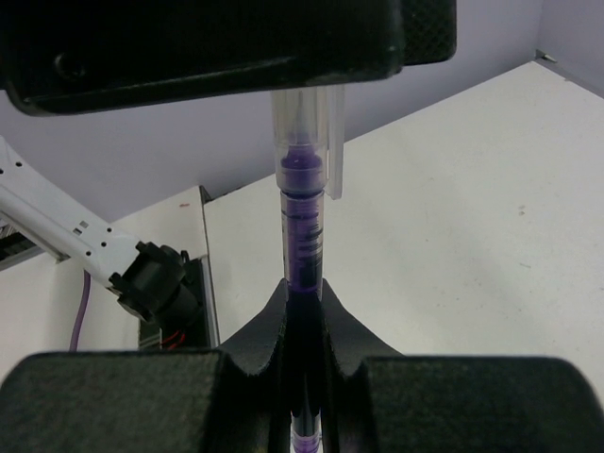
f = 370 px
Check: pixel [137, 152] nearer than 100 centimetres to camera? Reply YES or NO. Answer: YES
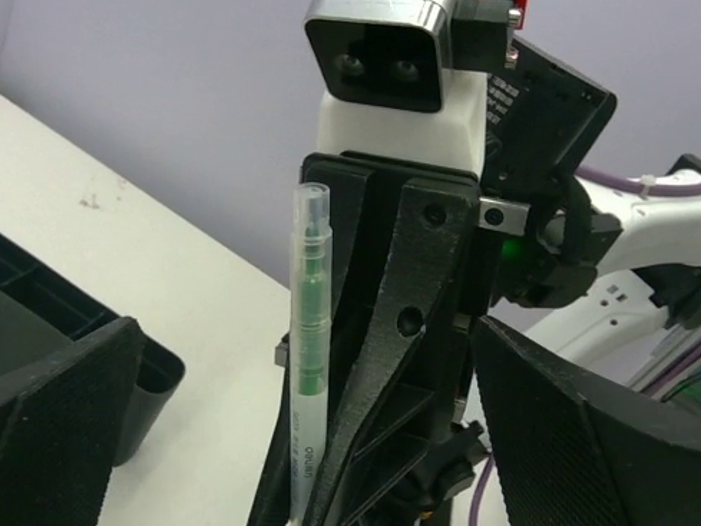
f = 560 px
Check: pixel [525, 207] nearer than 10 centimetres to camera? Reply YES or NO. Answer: NO
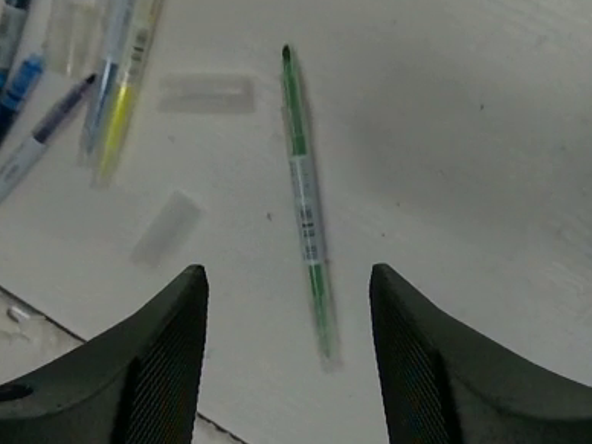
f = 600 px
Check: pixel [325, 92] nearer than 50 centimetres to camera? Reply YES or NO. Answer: YES
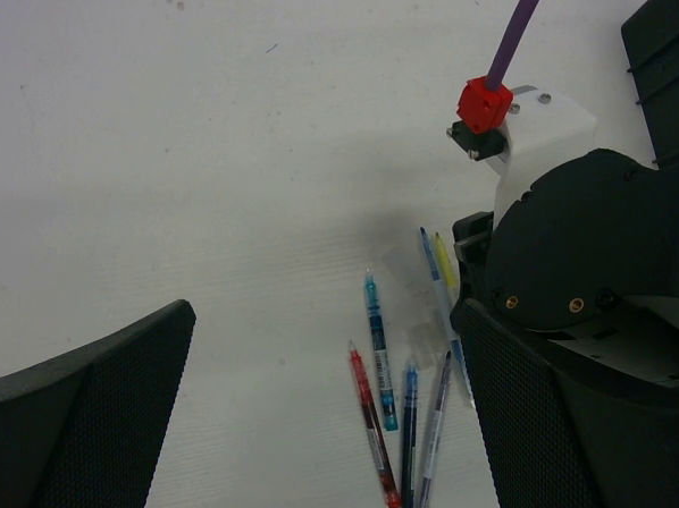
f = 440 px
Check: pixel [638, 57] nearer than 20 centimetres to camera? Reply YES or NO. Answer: NO
